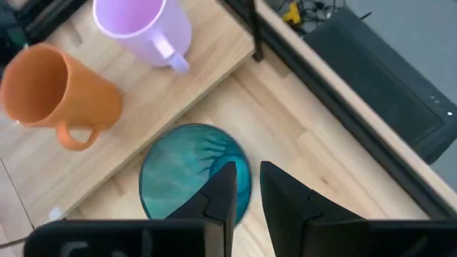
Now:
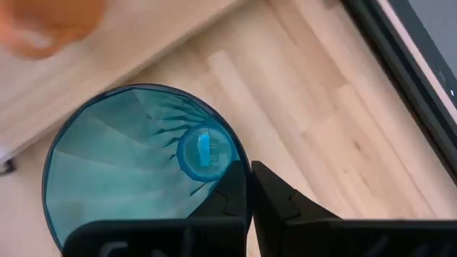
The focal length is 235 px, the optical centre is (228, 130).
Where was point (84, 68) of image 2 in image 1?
[111, 148]
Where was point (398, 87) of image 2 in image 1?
[348, 129]
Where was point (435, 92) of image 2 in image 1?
[377, 130]
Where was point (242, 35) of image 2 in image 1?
[221, 107]
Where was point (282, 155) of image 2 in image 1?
hidden
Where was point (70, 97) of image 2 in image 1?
[102, 170]
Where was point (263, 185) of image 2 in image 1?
on the gripper
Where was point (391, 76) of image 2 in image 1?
[341, 121]
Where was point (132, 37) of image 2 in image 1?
[141, 122]
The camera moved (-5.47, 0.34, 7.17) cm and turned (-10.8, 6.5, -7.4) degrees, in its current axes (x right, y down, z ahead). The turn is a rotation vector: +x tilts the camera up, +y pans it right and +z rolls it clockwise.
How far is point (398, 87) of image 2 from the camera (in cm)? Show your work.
In image 1: (348, 129)
Lens distortion: small
Corrected for the turn = (348, 129) rotated by (10.8, -6.5, 7.4) degrees = (319, 99)
Disparity in x = 319 - 398 = -79 px
Pixels from centre = 319 - 228 = 91 px
Depth = (focal length * move right - pixels from centre * move ahead) / disparity = (235 * (-5.47) - 91 * 7.17) / (-79) = (-1285.45 - 652.47) / (-79) = -1937.92 / (-79) = 24.5 cm
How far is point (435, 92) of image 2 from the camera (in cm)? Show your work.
In image 1: (377, 130)
Lens distortion: small
Corrected for the turn = (377, 130) rotated by (10.8, -6.5, 7.4) degrees = (345, 103)
Disparity in x = 345 - 435 = -90 px
Pixels from centre = 345 - 228 = 117 px
Depth = (focal length * move right - pixels from centre * move ahead) / disparity = (235 * (-5.47) - 117 * 7.17) / (-90) = (-1285.45 - 838.89) / (-90) = -2124.34 / (-90) = 23.6 cm
